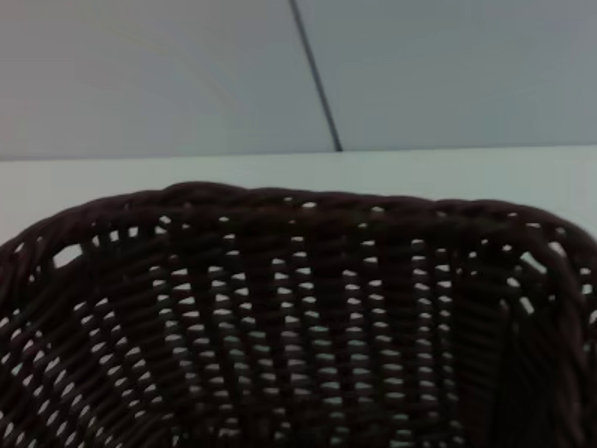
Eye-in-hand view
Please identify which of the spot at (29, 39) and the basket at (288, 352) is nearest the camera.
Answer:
The basket at (288, 352)
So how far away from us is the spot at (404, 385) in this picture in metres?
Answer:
Approximately 0.395 m
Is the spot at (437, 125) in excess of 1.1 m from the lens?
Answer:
No
